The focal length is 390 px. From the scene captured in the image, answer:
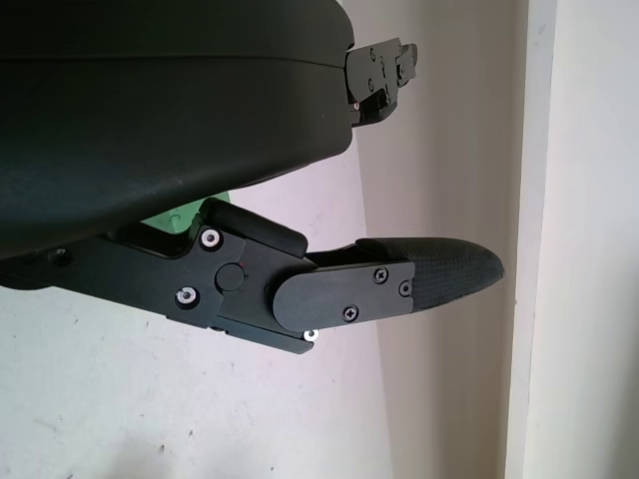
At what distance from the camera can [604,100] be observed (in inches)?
15.52

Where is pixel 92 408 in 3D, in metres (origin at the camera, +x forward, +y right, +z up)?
(0.175, -0.102, -0.078)

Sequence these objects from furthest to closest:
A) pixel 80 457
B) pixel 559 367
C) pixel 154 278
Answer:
1. pixel 559 367
2. pixel 80 457
3. pixel 154 278

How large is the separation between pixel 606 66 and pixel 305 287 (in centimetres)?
45.4

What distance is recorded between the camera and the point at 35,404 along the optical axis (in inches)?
6.06

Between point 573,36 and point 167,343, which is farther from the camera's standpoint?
point 573,36

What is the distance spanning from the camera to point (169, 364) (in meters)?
0.218

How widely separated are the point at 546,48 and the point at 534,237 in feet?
0.638

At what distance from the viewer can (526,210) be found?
43.1 cm

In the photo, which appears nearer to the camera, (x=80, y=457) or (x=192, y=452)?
(x=80, y=457)

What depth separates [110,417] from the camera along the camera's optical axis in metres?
0.184

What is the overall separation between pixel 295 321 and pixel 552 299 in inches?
19.68

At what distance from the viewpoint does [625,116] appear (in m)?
0.396

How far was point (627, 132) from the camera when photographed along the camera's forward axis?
0.400 m

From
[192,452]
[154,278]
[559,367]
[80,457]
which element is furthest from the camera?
[559,367]

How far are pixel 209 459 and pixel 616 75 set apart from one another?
49.5 cm

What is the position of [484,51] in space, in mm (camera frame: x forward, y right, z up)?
(406, 174, 193)

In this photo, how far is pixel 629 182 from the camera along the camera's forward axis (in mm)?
415

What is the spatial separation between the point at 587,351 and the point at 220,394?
484mm

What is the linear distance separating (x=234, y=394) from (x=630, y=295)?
0.472m

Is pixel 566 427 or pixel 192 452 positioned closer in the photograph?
pixel 192 452

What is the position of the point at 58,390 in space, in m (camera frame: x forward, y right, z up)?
(0.162, -0.109, -0.065)

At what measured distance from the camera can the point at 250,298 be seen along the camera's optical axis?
82 mm
